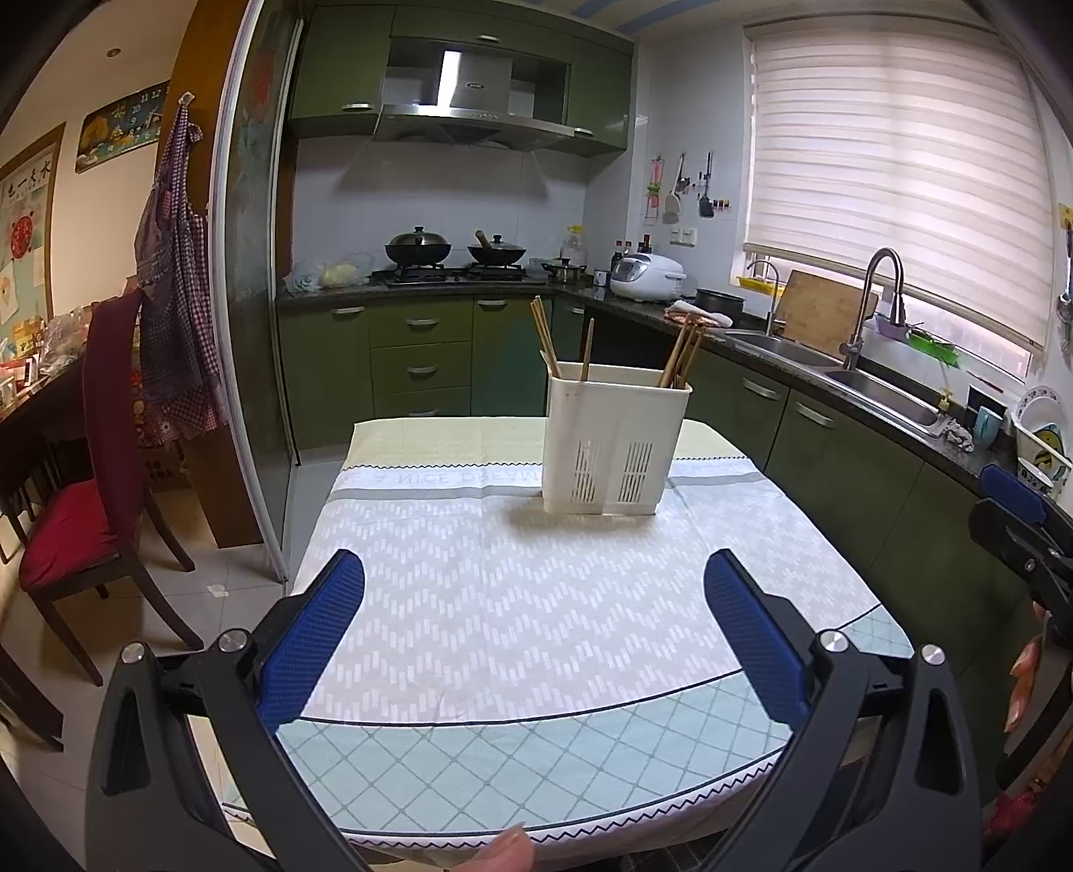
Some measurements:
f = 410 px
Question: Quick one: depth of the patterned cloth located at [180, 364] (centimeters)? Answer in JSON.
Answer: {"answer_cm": 83.8}

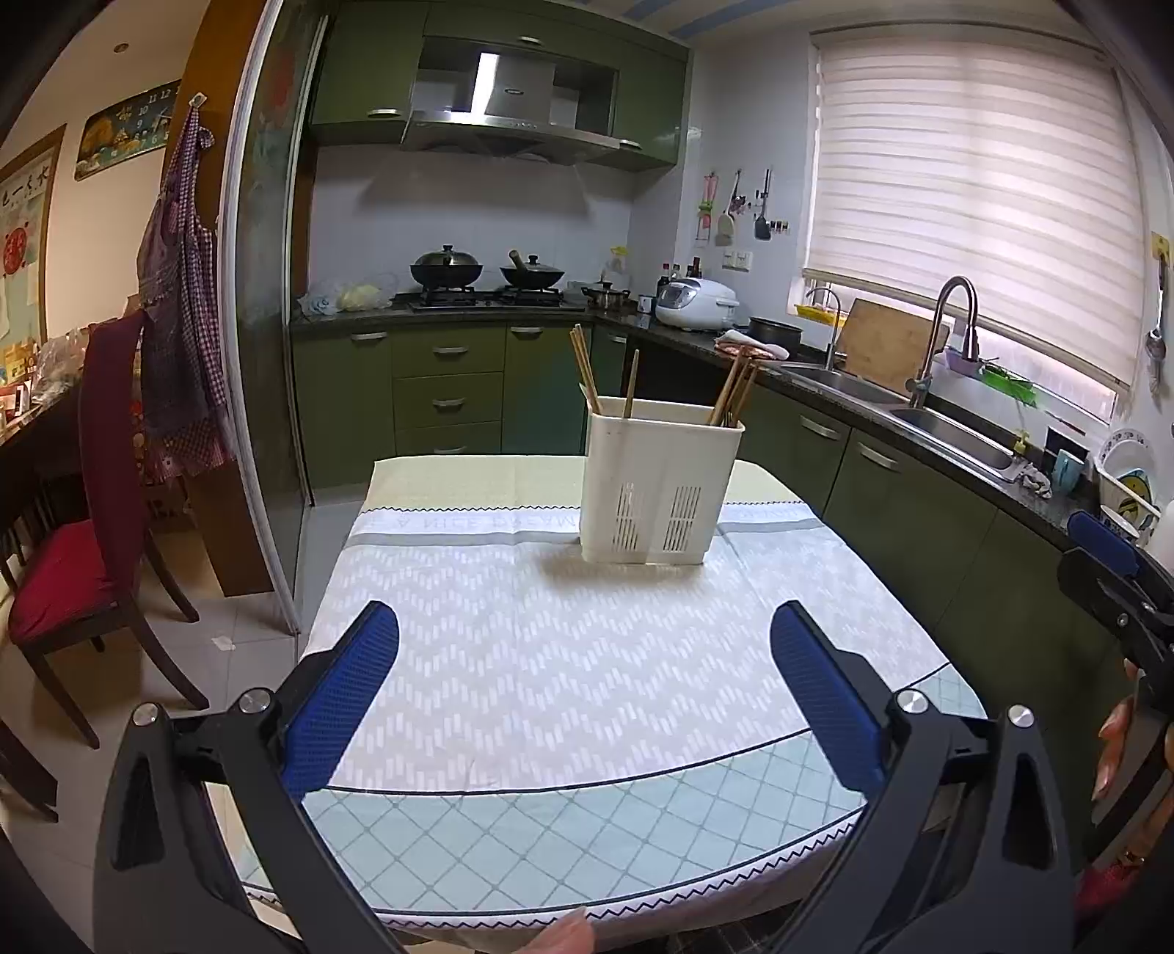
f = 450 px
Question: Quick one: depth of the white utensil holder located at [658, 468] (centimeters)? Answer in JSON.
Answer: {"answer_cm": 40.9}

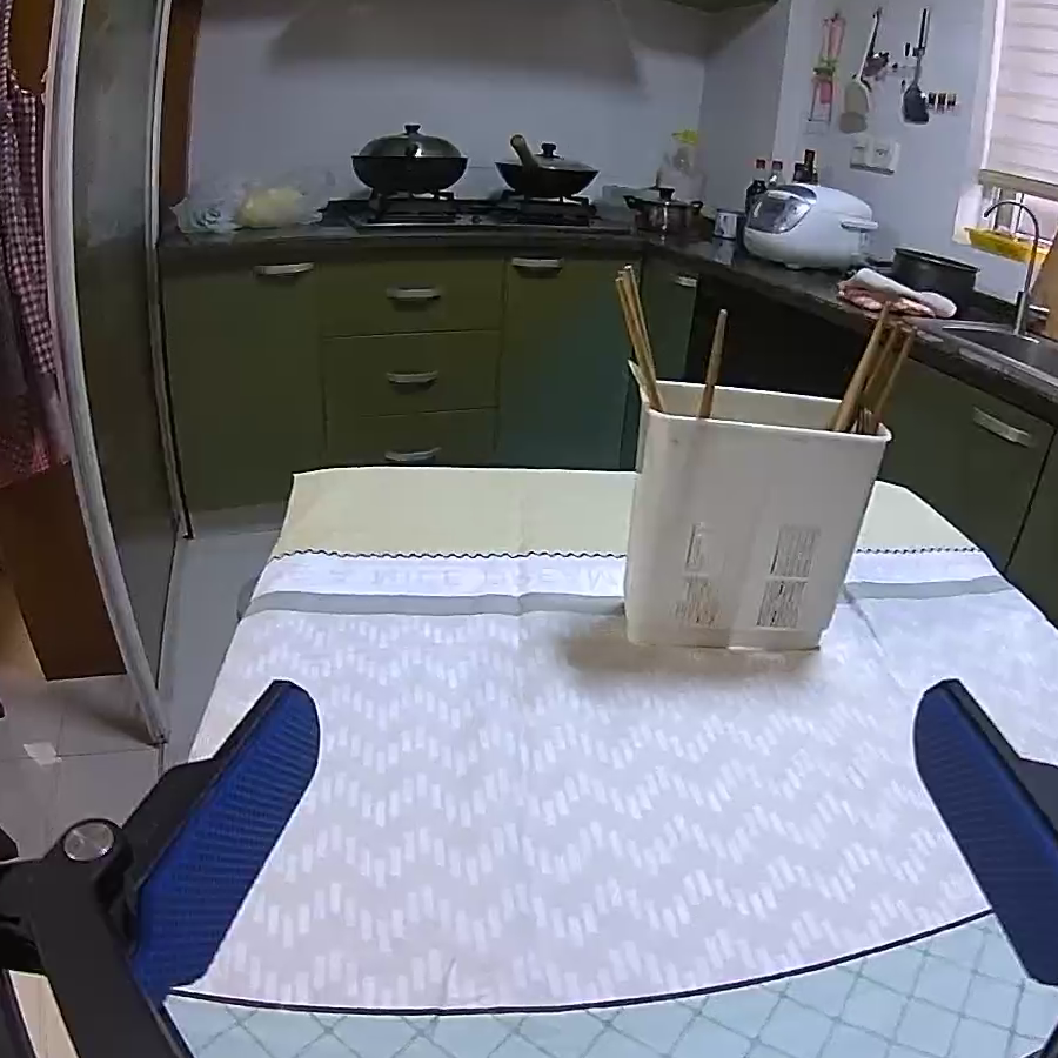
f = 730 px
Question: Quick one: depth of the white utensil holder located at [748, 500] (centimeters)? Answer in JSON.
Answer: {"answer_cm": 41.0}

